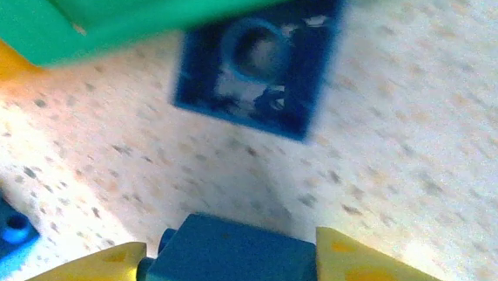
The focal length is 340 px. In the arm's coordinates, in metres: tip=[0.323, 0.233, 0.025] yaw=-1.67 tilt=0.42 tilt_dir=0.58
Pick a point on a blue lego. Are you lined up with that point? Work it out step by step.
Blue lego: at (237, 262)
Going straight down, the gripper lands at: (225, 256)
Offset right in the picture ~ 0.006 m
Offset up in the picture ~ 0.004 m
Picture right, in the arm's axes = (cos(yaw), sin(yaw)) = (cos(-1.67), sin(-1.67)) = (-0.099, -0.995)
Picture up, in the arm's axes = (-sin(yaw), cos(yaw)) = (0.995, -0.099)
Move = offset right * picture right + offset up * picture up = 0.006 * (-0.099, -0.995) + 0.004 * (0.995, -0.099) = (0.003, -0.006) m
Target = tip + move = (0.323, 0.233) + (0.003, -0.006) = (0.326, 0.227) m
Distance to move = sqrt(0.003**2 + (-0.006)**2) = 0.007 m
Lined up (within 0.02 m)? 0.007 < 0.02, so yes
